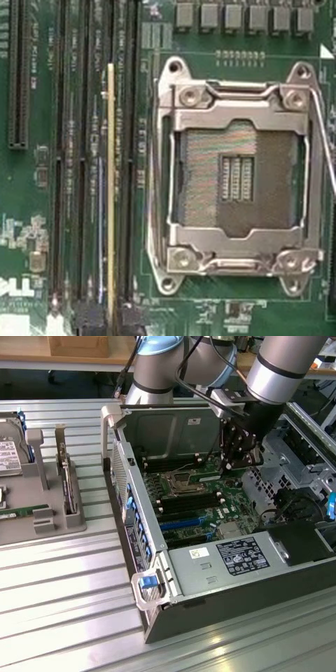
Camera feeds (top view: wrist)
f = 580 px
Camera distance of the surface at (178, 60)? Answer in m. 0.255 metres or so.
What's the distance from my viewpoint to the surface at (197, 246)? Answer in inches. The surface at (197, 246) sits about 10.1 inches away.
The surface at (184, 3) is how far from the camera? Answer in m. That's 0.251 metres.
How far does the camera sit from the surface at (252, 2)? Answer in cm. About 26.0 centimetres.
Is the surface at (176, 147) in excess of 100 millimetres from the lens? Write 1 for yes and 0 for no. 1
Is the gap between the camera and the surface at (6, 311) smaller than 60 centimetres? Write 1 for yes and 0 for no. 1
